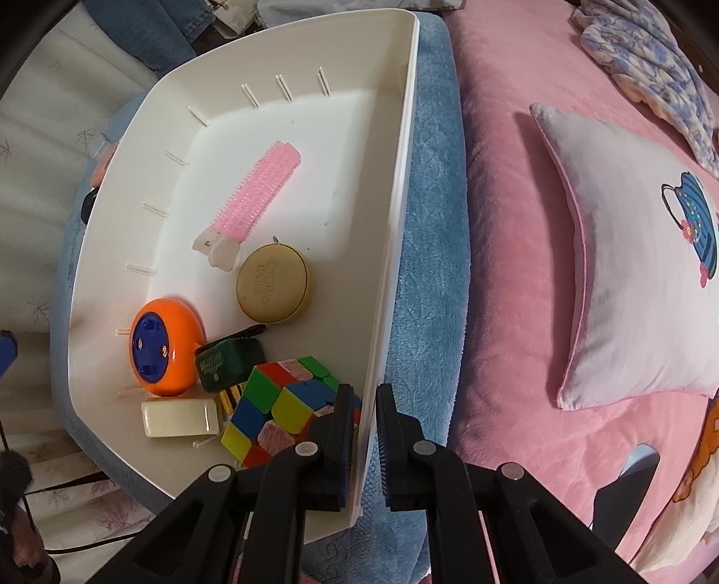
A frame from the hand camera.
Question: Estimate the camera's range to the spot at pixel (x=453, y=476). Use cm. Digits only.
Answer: 6.1

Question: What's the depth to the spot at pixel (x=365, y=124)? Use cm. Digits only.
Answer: 20.2

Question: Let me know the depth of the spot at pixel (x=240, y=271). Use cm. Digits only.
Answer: 18.2

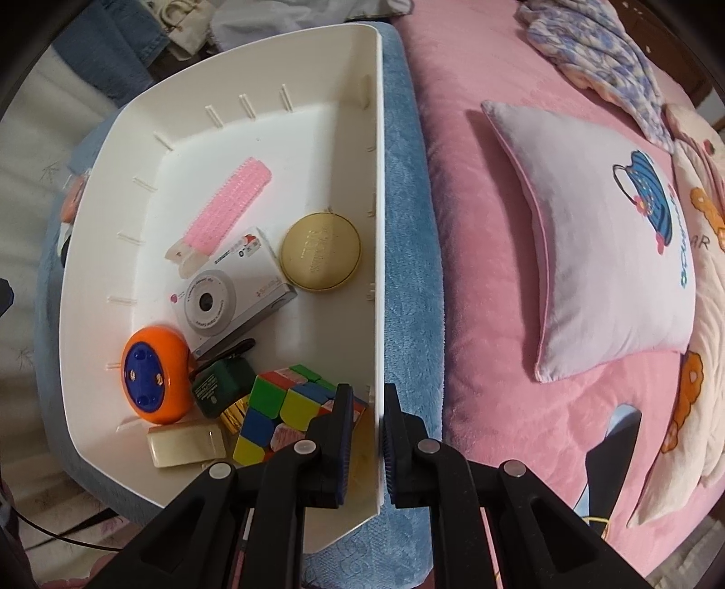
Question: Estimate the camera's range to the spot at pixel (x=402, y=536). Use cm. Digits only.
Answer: 17.1

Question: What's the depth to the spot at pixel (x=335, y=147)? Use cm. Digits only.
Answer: 19.2

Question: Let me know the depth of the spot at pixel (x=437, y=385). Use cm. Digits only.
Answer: 17.9

